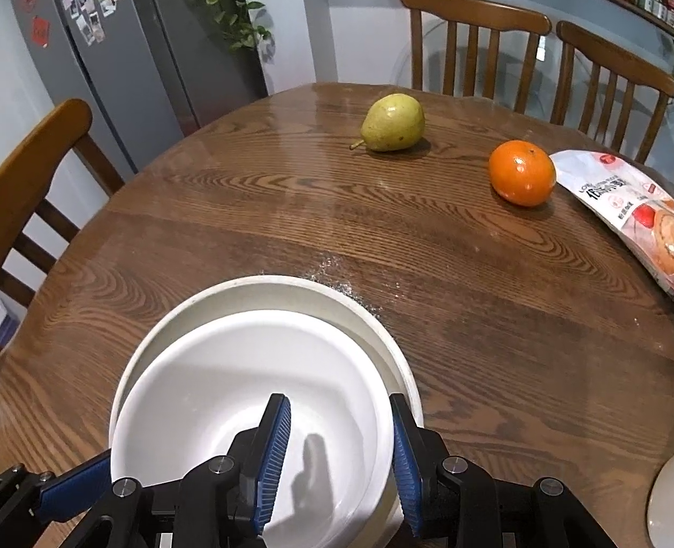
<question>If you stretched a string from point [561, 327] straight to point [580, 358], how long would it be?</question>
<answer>25 millimetres</answer>
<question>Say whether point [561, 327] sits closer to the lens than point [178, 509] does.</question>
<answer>nope</answer>
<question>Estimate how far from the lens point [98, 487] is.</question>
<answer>86 millimetres</answer>
